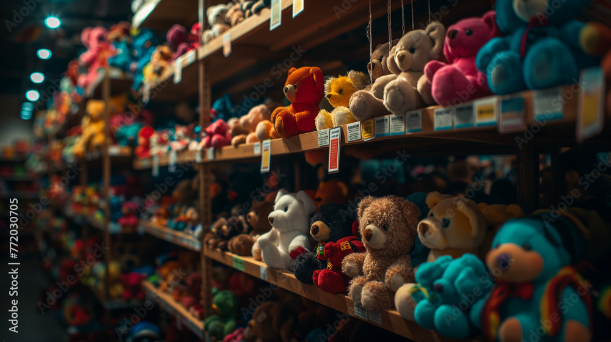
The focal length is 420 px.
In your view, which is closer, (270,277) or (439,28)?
(439,28)

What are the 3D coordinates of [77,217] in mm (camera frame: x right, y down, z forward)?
(-2166, 439, 4043)

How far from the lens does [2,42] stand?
497 centimetres

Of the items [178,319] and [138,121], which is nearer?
[178,319]

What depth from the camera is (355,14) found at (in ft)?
4.99

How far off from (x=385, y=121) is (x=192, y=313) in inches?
65.2

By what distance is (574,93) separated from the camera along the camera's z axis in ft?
1.98

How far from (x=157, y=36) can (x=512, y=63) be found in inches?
109

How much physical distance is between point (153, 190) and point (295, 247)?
2.28 metres

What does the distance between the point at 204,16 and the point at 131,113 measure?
1544 millimetres

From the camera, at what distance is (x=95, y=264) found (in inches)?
143

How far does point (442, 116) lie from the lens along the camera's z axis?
0.80 metres

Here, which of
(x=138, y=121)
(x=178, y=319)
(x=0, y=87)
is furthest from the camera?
(x=0, y=87)

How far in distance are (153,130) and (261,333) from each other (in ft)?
6.48

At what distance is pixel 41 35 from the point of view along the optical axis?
4.55 m

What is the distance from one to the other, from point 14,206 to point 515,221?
12.1 ft

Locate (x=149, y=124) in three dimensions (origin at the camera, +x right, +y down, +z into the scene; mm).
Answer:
(-1168, -350, 3180)

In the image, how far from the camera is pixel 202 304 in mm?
2141

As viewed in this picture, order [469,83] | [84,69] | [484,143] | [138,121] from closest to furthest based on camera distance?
[469,83] → [484,143] → [138,121] → [84,69]

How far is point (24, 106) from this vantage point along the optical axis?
8125 mm

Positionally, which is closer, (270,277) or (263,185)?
(270,277)

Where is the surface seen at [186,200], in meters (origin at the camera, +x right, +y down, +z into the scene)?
(-0.74, 0.18, 2.64)

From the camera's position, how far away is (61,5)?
378 cm
